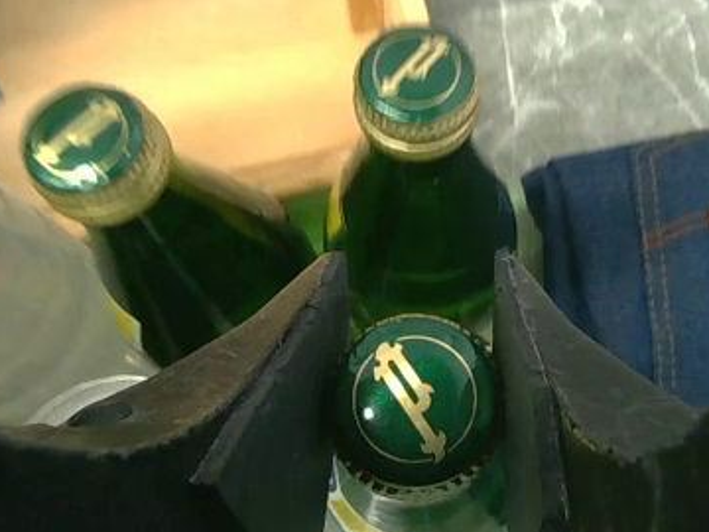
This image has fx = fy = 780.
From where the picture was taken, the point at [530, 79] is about 36.4 centimetres away.
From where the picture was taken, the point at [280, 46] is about 37.6 centimetres away.
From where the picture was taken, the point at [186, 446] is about 6.9 centimetres away.
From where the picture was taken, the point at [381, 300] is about 24.8 centimetres away.
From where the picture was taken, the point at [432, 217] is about 20.6 centimetres away.
